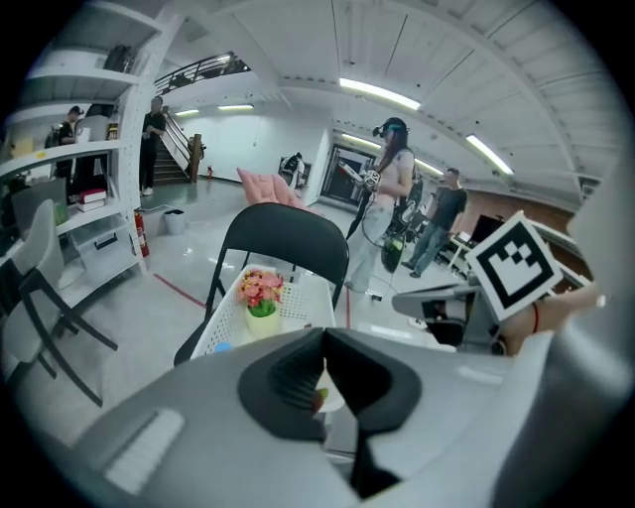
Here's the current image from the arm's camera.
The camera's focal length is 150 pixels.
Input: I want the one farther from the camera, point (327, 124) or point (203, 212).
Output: point (327, 124)
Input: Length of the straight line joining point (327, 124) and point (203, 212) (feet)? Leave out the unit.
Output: 12.2
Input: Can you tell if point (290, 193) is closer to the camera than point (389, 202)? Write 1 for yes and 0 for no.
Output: 0
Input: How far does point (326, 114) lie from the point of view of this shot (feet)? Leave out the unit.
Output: 10.1
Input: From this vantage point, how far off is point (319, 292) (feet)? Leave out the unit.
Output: 1.5
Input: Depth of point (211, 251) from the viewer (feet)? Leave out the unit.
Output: 4.5
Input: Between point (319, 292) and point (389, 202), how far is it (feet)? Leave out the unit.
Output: 2.9
